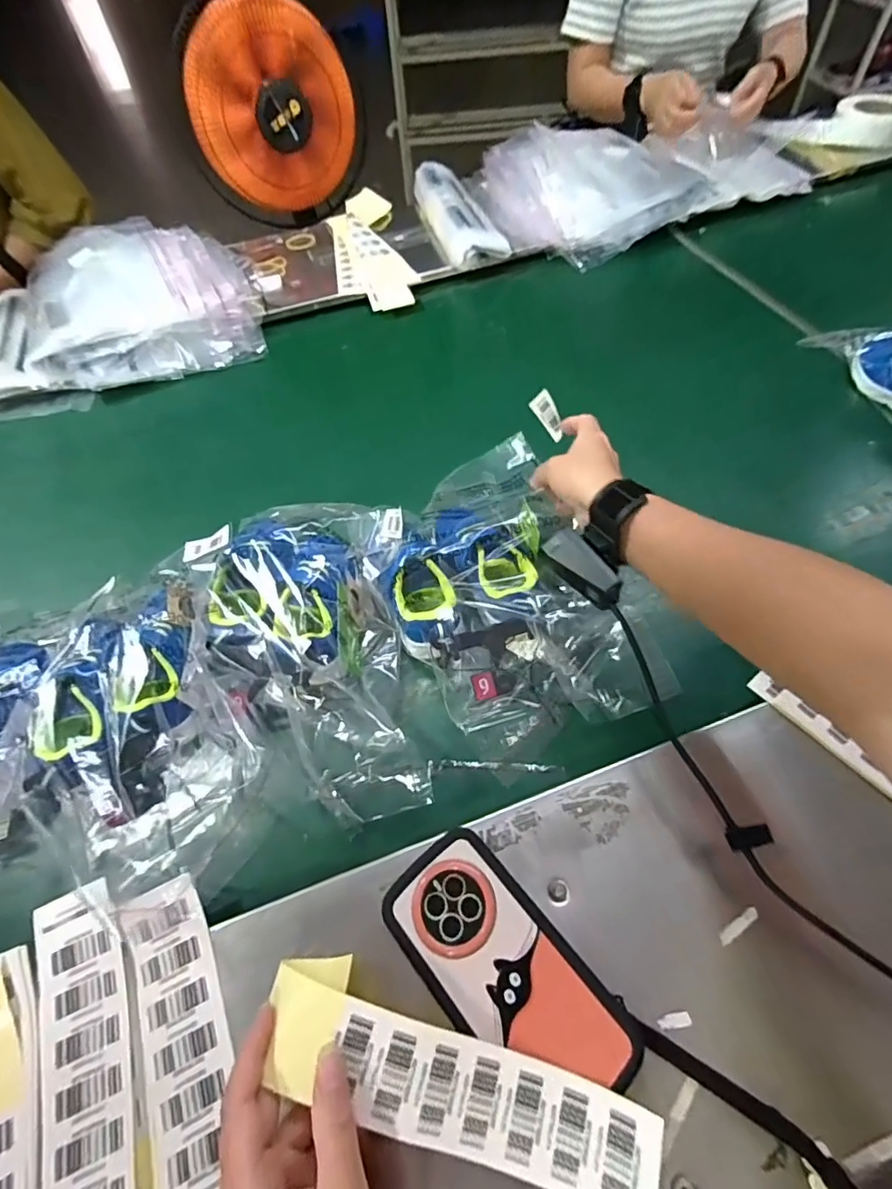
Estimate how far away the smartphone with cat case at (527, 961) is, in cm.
32.9
